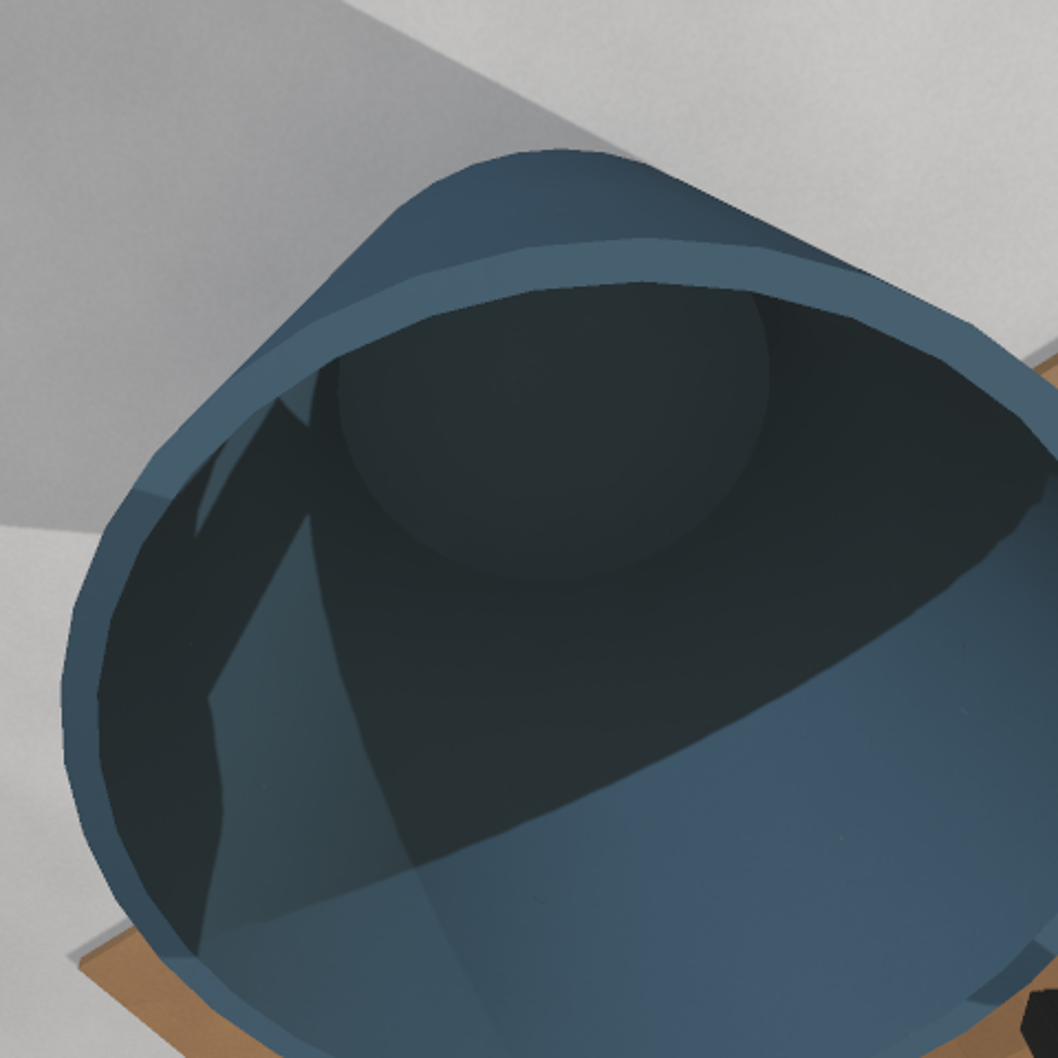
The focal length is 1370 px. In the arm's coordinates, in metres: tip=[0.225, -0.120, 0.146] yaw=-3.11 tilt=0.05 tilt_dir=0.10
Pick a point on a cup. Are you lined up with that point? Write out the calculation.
Cup: at (618, 649)
Spot straight below the gripper: (429, 557)
Gap right in the picture ≈ 0.025 m
Gap up in the picture ≈ -0.006 m
Picture right, in the arm's axes = (cos(yaw), sin(yaw)) = (cos(-3.11), sin(-3.11)) = (-1.000, -0.032)
Picture up, in the arm's axes = (-sin(yaw), cos(yaw)) = (0.032, -1.000)
Move = gap right · picture right + gap up · picture up = 0.025 · (-1.000, -0.032) + (-0.006) · (0.032, -1.000) = (-0.025, 0.005) m
New position = tip + move = (0.225, -0.120) + (-0.025, 0.005) = (0.200, -0.115) m
Distance to move = √((-0.025)² + 0.005²) = 0.025 m
Lined up (within 0.02 m)? 0.025 ≥ 0.02, so no
